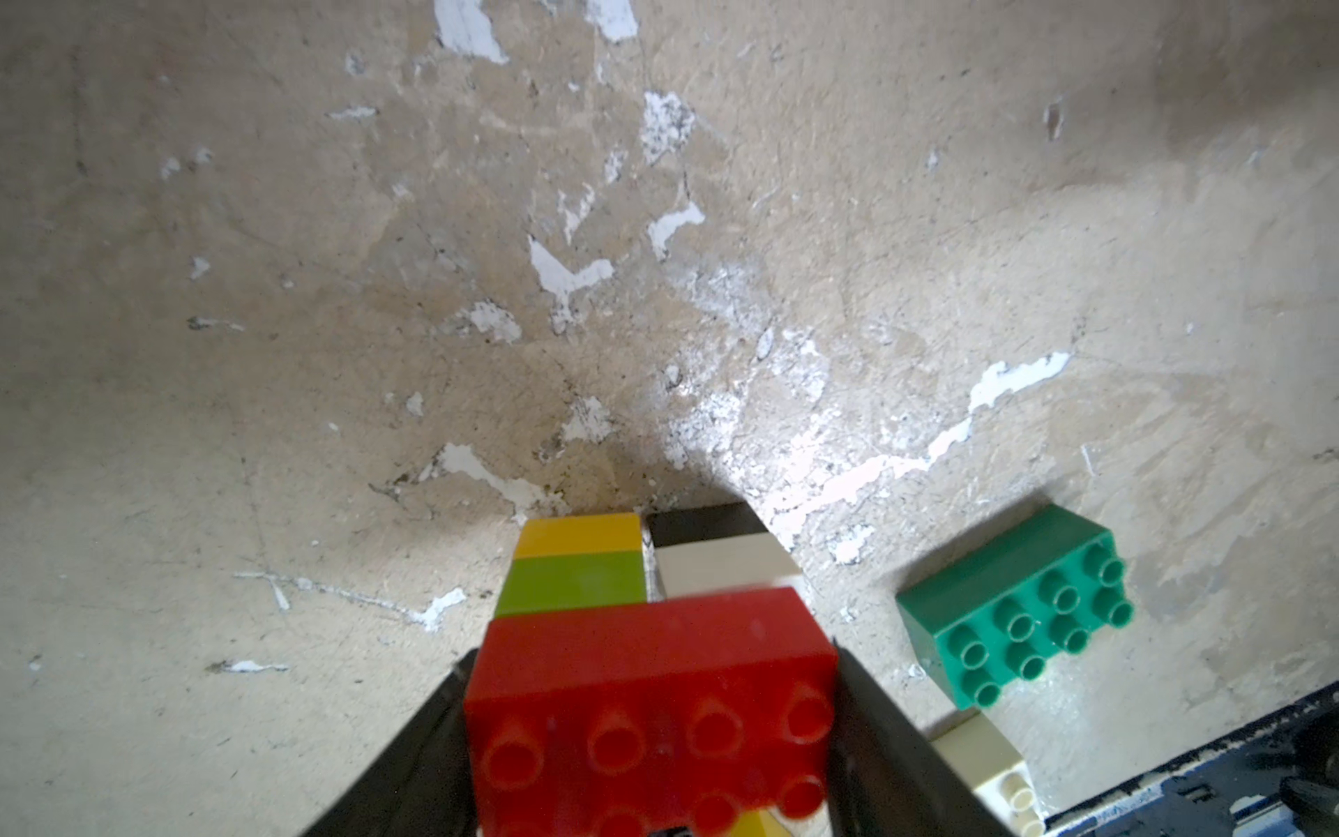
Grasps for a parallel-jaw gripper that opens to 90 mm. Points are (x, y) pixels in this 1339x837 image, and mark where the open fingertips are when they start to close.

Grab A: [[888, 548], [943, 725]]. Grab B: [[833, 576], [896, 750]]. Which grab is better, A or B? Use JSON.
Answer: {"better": "A", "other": "misses"}

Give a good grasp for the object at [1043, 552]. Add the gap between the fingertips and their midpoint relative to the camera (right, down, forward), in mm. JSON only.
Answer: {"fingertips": [[875, 644], [1104, 504]], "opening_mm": 89, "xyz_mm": [109, 51, 156]}

